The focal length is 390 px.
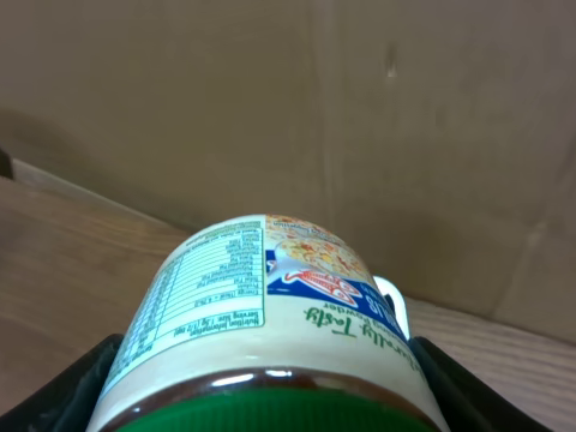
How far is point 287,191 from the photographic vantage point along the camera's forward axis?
333 mm

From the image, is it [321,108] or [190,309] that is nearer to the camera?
[190,309]

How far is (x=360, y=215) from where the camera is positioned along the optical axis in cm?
31.1

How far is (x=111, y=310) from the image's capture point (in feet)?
1.312

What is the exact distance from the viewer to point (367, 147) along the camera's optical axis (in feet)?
0.844

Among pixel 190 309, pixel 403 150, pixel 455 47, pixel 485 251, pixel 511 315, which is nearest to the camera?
pixel 190 309

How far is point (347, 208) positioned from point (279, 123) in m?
0.087

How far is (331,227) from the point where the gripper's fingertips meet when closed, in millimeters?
248

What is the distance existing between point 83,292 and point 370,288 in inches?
16.38

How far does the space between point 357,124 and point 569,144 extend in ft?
0.370

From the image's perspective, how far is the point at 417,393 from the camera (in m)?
0.067

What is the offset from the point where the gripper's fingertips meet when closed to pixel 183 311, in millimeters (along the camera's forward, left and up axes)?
(-18, 18, 16)

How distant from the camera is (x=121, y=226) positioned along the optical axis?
0.483 m

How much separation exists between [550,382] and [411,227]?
159 millimetres

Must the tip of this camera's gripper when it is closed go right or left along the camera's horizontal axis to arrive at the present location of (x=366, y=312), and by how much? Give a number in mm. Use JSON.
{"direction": "right", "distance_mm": 19}

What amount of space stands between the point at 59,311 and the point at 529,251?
1.440 feet

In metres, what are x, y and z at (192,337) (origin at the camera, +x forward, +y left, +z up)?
(0.069, 0.017, -0.022)

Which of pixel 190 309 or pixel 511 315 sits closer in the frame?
pixel 190 309

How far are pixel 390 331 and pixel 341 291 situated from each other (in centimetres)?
1.3

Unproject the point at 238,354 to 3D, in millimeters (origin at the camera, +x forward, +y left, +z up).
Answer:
(64, 8, -23)

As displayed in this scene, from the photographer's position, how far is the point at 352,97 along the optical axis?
23.6cm

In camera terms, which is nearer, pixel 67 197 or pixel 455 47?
pixel 455 47

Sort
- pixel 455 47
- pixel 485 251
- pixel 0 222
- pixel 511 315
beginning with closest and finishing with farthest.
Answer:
pixel 455 47 → pixel 485 251 → pixel 511 315 → pixel 0 222

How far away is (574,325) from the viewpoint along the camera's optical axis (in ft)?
0.975

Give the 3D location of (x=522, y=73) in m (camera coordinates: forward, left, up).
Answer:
(0.184, -0.110, 0.067)

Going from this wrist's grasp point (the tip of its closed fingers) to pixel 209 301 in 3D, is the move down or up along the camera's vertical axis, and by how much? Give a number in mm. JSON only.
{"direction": "up", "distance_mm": 17}

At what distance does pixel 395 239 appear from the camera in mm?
315
